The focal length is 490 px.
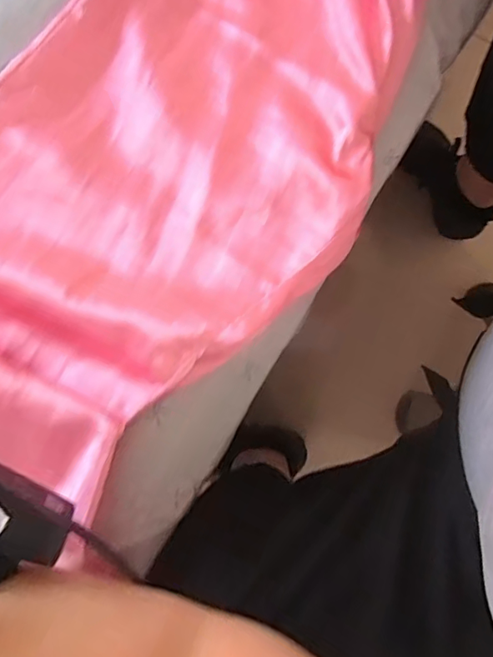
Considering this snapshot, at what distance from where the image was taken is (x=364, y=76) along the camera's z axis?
1.050ft

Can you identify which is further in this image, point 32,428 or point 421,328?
point 421,328

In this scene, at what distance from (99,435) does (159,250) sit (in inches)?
4.87

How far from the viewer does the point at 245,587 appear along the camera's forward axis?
38.1cm

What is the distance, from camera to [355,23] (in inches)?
12.63

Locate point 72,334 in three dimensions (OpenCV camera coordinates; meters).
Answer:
(-0.118, -0.002, 0.355)

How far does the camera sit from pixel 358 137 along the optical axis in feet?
1.075

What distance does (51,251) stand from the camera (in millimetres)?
354

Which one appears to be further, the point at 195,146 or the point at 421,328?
the point at 421,328

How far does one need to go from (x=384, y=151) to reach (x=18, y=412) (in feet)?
1.056

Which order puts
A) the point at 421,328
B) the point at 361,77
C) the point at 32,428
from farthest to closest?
the point at 421,328 → the point at 32,428 → the point at 361,77

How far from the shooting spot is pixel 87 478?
334 mm

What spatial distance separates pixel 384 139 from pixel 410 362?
47.7cm

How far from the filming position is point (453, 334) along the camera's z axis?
736mm

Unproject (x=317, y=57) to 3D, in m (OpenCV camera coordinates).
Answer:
(0.054, -0.206, 0.329)

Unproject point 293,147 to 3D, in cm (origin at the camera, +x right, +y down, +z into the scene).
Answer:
(3.4, -13.4, 33.4)

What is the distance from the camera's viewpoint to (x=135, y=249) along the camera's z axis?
0.350 m

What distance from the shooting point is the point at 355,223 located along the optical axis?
0.335 meters

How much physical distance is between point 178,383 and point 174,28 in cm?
26.2

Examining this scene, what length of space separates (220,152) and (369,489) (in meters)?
0.286

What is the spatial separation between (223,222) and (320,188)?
0.074 metres

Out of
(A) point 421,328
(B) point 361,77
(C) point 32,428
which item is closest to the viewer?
(B) point 361,77

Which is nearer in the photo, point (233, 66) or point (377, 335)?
point (233, 66)
